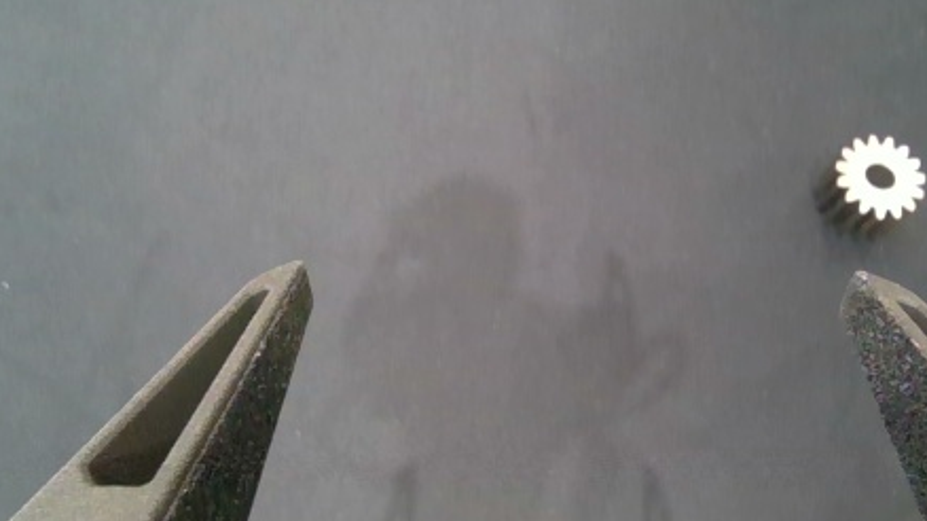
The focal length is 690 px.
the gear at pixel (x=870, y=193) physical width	4.0 centimeters
